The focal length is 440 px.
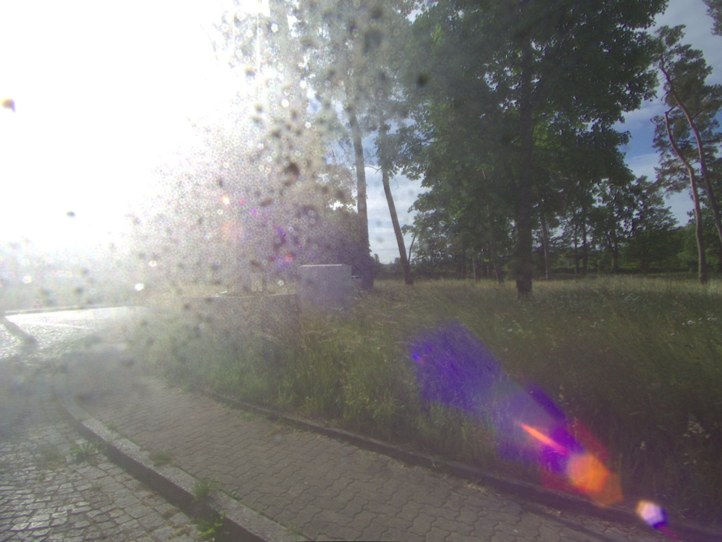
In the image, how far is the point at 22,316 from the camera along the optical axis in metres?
17.6

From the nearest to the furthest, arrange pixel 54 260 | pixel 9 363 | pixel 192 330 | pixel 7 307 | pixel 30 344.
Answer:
pixel 192 330
pixel 9 363
pixel 30 344
pixel 7 307
pixel 54 260

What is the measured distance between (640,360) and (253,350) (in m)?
4.05

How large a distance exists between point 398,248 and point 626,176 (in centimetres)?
1762

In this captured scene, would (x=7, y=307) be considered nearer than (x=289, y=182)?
No

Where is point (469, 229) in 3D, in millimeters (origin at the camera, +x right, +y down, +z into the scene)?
(4089, -1529, 17091)

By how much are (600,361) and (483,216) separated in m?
13.6

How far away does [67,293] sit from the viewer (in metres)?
25.0

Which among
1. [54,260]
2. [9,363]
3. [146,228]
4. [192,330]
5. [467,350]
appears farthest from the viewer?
[54,260]

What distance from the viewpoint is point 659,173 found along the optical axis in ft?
156

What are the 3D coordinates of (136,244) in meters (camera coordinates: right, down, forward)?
(-22.06, -2.47, 42.63)

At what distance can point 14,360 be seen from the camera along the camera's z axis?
333 inches

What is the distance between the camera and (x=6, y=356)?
8827 millimetres

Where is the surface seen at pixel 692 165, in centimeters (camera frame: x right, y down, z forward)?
(3032, -922, 4199)

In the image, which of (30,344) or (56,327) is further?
(56,327)

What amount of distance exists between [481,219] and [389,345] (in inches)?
535

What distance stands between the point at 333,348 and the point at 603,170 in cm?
1492

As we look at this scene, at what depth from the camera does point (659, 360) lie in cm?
321

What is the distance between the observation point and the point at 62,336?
11967mm

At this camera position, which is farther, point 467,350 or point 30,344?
point 30,344

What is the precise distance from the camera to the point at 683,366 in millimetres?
3681

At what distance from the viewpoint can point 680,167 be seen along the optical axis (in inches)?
1733

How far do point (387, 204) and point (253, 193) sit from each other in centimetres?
2631
